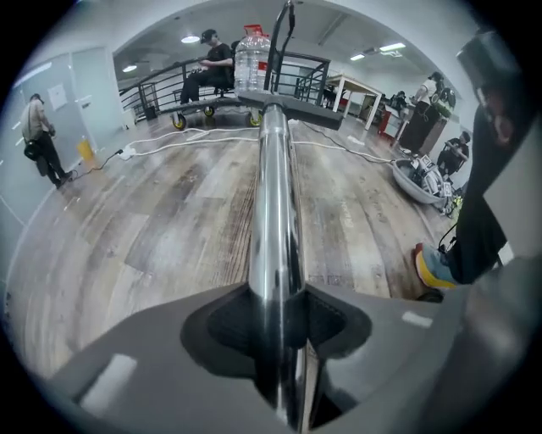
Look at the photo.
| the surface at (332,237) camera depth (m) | 0.28 |
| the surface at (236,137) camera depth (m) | 0.60 |
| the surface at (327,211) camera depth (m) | 0.33 |
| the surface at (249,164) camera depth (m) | 0.44 |
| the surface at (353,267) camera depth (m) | 0.24 |
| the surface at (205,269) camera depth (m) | 0.22 |
